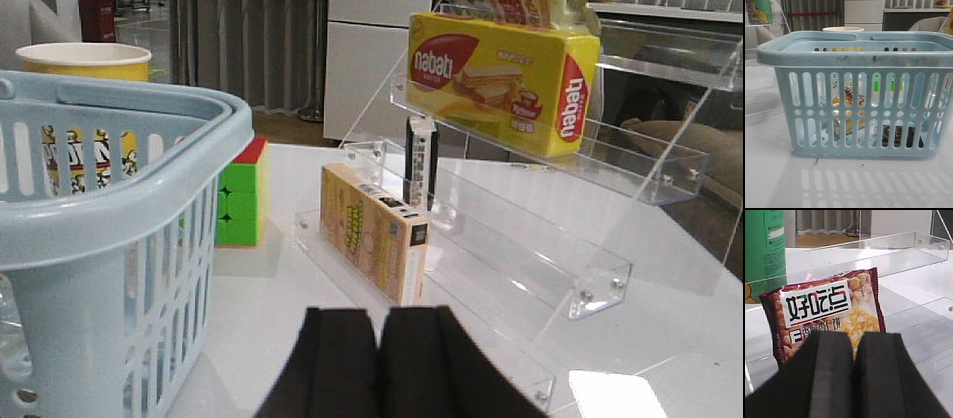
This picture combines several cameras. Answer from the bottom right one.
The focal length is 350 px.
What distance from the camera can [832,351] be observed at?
0.331ft

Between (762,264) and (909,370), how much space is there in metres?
0.30

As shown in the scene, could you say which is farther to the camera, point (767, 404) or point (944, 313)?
point (944, 313)

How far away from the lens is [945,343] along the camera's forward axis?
19.82 inches

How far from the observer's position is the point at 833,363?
0.10 metres

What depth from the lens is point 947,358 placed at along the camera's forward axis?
18.56 inches

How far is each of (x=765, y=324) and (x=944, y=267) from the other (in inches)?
17.57

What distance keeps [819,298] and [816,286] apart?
0.044ft

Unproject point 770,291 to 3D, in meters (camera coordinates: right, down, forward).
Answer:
(-0.080, -0.023, 0.355)

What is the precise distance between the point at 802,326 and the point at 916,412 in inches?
11.41

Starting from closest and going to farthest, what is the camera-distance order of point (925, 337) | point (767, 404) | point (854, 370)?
point (767, 404)
point (854, 370)
point (925, 337)

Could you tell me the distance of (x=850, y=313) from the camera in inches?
15.42

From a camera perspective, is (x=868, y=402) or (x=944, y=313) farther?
(x=944, y=313)

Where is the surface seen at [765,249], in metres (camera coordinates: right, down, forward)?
(-0.088, -0.067, 0.361)

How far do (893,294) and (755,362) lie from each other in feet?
0.99

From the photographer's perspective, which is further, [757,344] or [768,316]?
[757,344]

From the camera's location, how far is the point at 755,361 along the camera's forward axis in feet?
1.53

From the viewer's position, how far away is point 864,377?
3.47 inches

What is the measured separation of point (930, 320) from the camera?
566 millimetres

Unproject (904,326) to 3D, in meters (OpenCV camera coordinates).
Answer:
(0.087, 0.019, 0.548)

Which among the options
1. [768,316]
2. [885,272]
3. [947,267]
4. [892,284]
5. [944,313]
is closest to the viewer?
[768,316]

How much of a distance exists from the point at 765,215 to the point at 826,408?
30.5cm

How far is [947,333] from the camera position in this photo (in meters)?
0.53
